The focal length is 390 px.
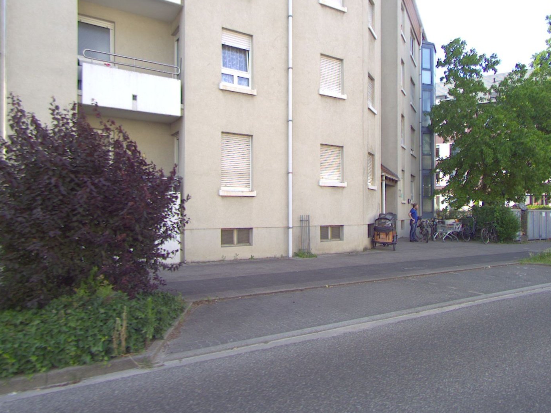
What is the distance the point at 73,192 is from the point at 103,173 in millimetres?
433

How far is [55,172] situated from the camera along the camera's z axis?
439 cm

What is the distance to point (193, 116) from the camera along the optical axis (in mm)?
10070

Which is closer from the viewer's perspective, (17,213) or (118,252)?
(17,213)

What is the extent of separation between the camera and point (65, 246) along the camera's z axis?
14.1 feet

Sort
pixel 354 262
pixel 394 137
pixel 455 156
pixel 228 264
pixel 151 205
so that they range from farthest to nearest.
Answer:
pixel 455 156 > pixel 394 137 > pixel 354 262 > pixel 228 264 > pixel 151 205

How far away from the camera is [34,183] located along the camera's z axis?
14.1ft

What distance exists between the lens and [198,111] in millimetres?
10158

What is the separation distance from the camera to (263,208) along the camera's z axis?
11207mm

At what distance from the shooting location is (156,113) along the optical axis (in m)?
10.2

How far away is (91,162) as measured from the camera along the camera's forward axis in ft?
15.8

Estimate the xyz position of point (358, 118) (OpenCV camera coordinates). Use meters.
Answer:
(2.82, -2.88, 13.24)

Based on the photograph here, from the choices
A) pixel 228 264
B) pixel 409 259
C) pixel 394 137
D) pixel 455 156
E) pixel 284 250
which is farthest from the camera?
pixel 455 156

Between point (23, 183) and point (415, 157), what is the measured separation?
24561 millimetres

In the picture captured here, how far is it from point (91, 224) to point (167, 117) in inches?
263

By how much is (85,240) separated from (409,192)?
22.2 m

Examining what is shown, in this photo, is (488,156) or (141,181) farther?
(488,156)

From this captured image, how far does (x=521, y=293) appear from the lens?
7.06 m

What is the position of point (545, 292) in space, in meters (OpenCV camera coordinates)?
(4.90, 1.51, 7.11)

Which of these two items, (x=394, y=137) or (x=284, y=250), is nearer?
(x=284, y=250)

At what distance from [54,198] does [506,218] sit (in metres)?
19.2

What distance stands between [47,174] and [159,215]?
128 centimetres

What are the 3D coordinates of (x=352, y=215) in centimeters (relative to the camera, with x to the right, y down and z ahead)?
(260, 29, 1311)
